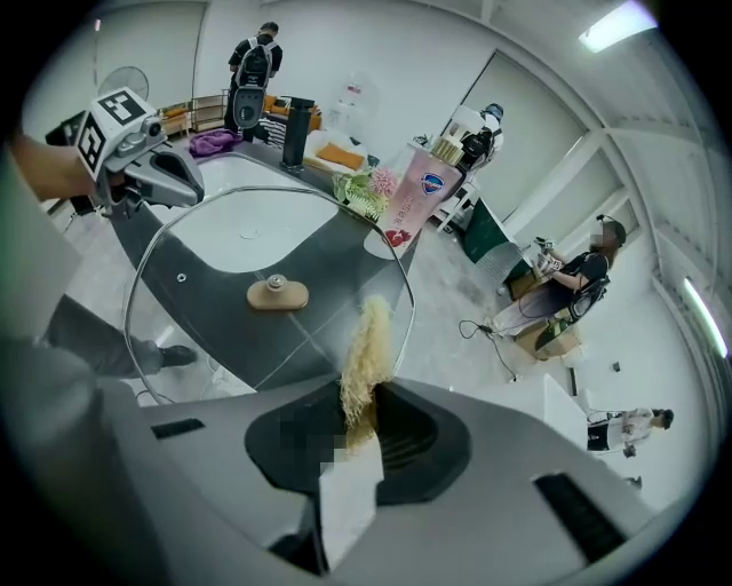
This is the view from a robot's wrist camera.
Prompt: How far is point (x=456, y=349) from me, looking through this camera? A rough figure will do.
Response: about 4 ft

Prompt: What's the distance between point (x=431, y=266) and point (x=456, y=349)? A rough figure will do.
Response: about 3 ft

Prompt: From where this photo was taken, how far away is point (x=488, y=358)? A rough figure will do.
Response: about 5 ft

